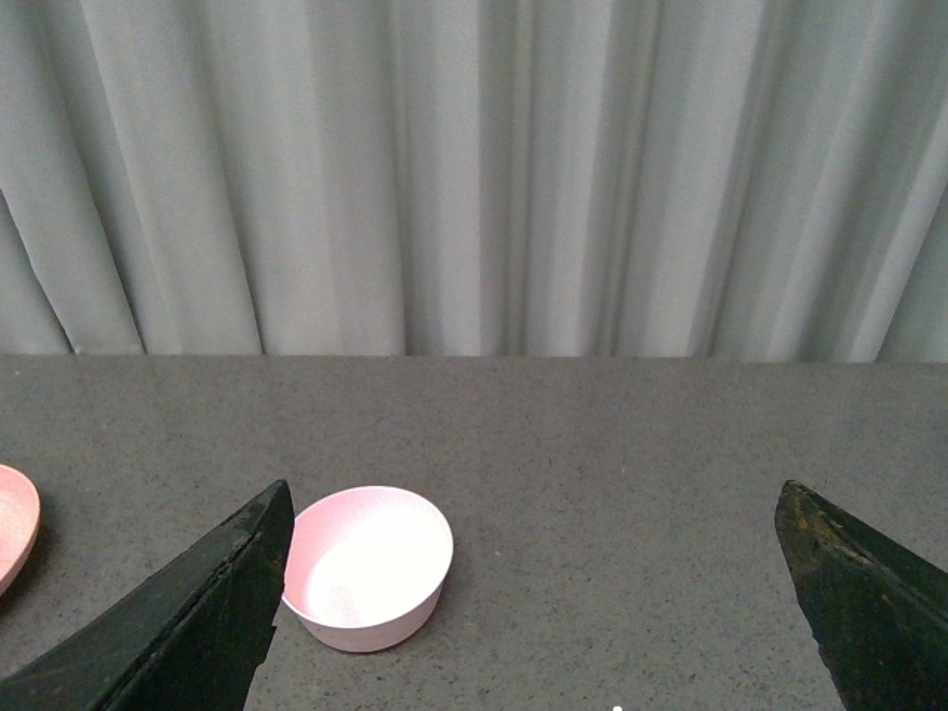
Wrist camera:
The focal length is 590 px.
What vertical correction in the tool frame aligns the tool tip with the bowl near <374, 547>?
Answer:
Down 28.4 cm.
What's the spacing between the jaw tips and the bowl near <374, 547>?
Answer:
38.8 cm.
